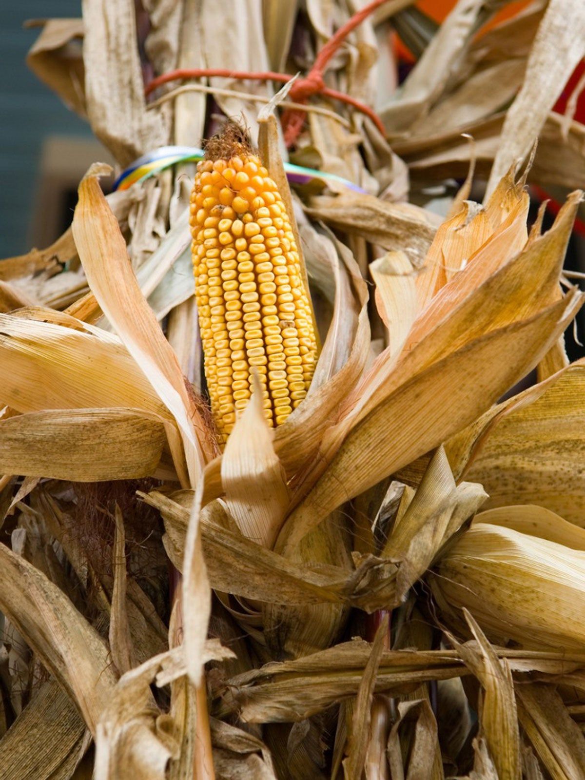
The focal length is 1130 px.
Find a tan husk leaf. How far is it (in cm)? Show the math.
Pixel: (136, 320)
Edge pixels: (80, 186), (201, 474)
Size in pixels = sqrt((201 - 80)^2 + (474 - 186)^2) = 312 px
Real size ≈ 13.7 cm
Depth = focal length * real size / size in pixels = 1130 * 13.7 / 312 = 49.6 cm
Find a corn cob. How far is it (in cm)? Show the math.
Pixel: (248, 288)
Edge pixels: (227, 133), (269, 423)
Size in pixels = sqrt((269 - 227)^2 + (423 - 133)^2) = 293 px
Real size ≈ 12.6 cm
Depth = focal length * real size / size in pixels = 1130 * 12.6 / 293 = 48.6 cm
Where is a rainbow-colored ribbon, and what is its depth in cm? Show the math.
Pixel: (193, 155)
Edge pixels: (128, 167), (364, 190)
Size in pixels = sqrt((364 - 128)^2 + (190 - 167)^2) = 237 px
Real size ≈ 13.7 cm
Depth = focal length * real size / size in pixels = 1130 * 13.7 / 237 = 65.3 cm
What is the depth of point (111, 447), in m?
0.464
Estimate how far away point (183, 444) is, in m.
0.479
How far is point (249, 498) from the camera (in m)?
0.451
